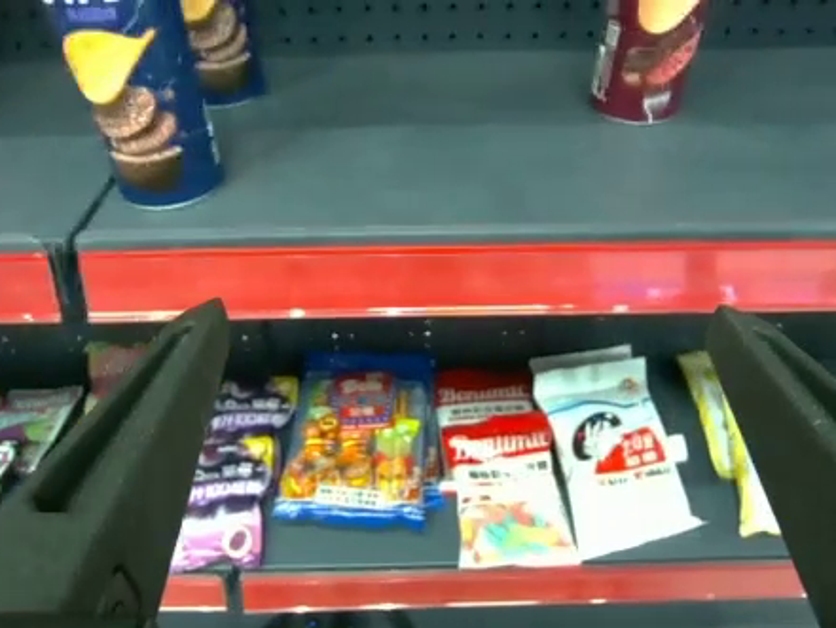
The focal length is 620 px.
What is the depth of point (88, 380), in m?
0.858
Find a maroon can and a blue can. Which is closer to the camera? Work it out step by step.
Maroon can: pixel (647, 55), depth ≈ 42.5 cm
Blue can: pixel (126, 40), depth ≈ 31.5 cm
Depths: 31.5 < 42.5
Closer to the camera: blue can
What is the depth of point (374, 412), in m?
0.747
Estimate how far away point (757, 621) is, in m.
1.006
